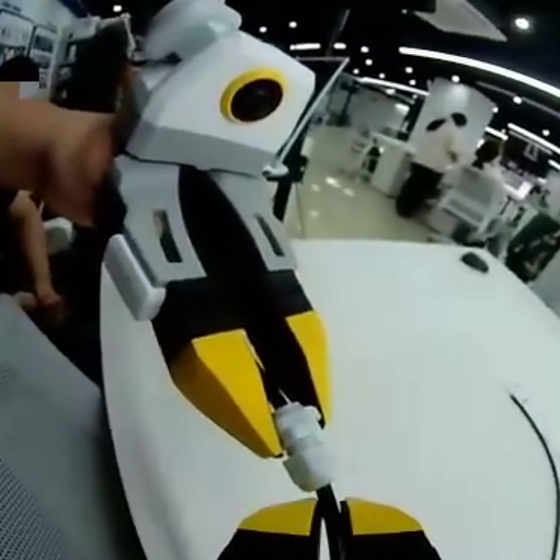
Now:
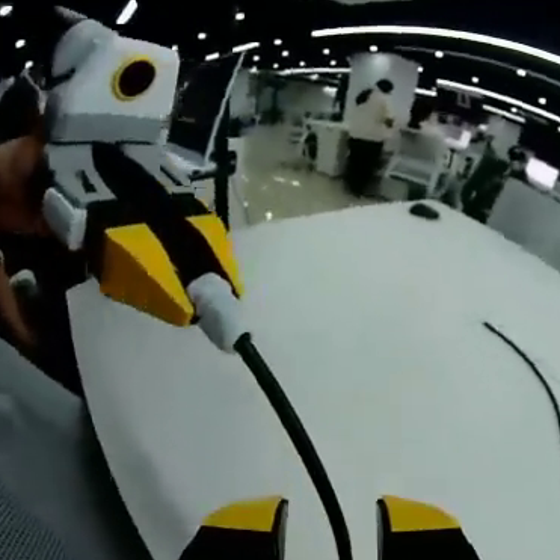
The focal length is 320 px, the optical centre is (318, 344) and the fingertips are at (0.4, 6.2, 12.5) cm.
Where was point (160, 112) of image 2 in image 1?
[273, 144]
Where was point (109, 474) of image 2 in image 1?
[117, 473]
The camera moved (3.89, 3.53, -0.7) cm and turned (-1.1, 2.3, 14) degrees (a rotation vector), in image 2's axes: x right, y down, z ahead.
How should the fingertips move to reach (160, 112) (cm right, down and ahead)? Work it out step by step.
In image 1: (273, 144)
Lens distortion: too large to triangulate
Depth ≈ 13.4 cm
Right of the camera ≈ -9.3 cm
Down from the camera ≈ -13.7 cm
From the fingertips = (right, down, depth) − fingertips = (-9.3, -13.7, 13.4) − (0.4, 6.2, 12.5) = (-9.7, -19.9, 0.9) cm
Is that point where the fingertips would close? no
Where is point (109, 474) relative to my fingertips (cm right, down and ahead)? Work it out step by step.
In image 1: (117, 473)
Lens distortion: too large to triangulate
Depth ≈ 25.1 cm
Right of the camera ≈ -21.0 cm
Down from the camera ≈ 13.0 cm
From the fingertips = (right, down, depth) − fingertips = (-21.0, 13.0, 25.1) − (0.4, 6.2, 12.5) = (-21.4, 6.8, 12.6) cm
Is that point where the fingertips would close? no
